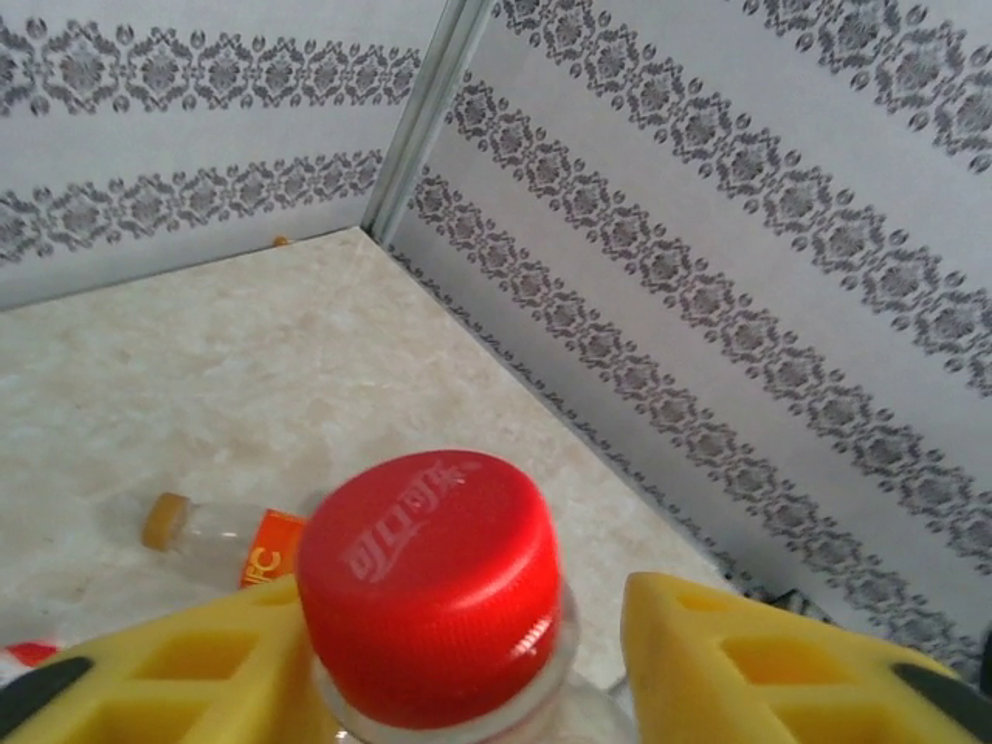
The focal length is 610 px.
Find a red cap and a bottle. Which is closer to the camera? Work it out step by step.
Red cap: pixel (428, 574), depth ≈ 6.5 cm
Bottle: pixel (236, 543), depth ≈ 47.2 cm
Comparison: 6.5 < 47.2
Closer to the camera: red cap
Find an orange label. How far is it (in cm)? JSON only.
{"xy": [270, 561], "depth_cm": 42.3}
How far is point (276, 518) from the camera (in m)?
0.441
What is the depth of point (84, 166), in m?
0.497
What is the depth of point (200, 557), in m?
0.453
